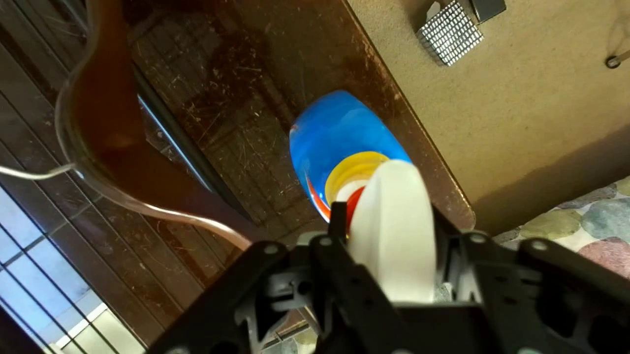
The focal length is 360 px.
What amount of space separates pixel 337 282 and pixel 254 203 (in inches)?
14.28

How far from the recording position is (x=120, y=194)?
0.585 ft

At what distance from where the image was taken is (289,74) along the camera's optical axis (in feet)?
1.303

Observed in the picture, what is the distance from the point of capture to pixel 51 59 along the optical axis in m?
0.425

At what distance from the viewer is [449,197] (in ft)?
1.347

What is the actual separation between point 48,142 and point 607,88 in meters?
1.395

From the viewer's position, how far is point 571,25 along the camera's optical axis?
1051 millimetres

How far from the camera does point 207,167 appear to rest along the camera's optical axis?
279 mm

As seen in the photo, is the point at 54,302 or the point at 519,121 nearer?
the point at 54,302

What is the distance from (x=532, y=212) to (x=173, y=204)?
134.0 cm

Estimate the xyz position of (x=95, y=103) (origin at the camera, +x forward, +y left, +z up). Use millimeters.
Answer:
(190, 117, 40)

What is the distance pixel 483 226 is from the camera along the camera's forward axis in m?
1.292

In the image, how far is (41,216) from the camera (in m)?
0.497

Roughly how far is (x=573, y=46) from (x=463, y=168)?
46.9 centimetres

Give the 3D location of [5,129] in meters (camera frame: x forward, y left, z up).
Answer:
(0.460, 0.397, 0.064)

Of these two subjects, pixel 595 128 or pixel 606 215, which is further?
pixel 595 128

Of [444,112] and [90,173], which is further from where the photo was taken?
[444,112]
